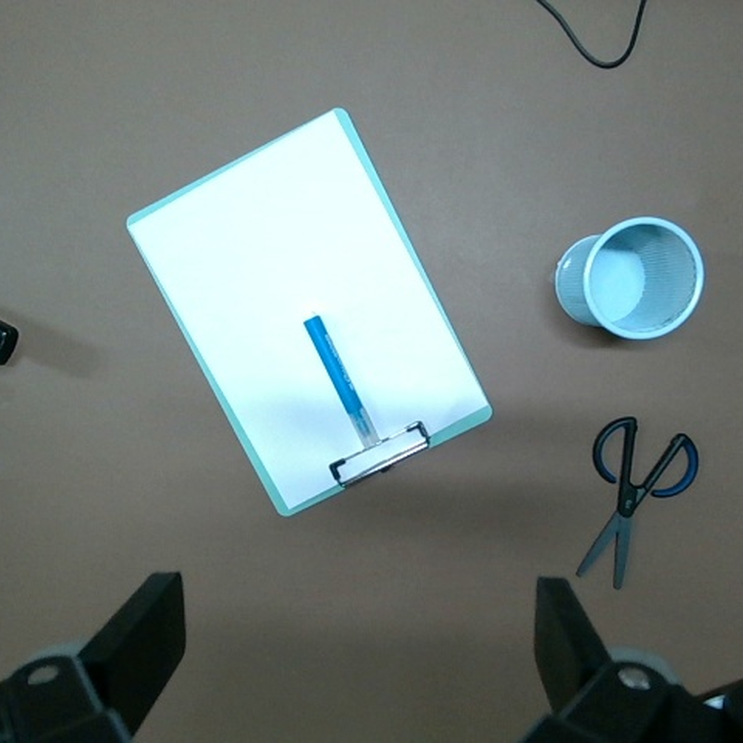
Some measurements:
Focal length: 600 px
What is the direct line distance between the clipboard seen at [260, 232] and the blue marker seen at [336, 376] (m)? 0.146 m
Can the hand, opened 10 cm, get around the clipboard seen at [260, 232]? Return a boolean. false
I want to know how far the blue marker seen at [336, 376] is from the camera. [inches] 21.0 in
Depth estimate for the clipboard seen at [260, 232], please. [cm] 53.7 cm
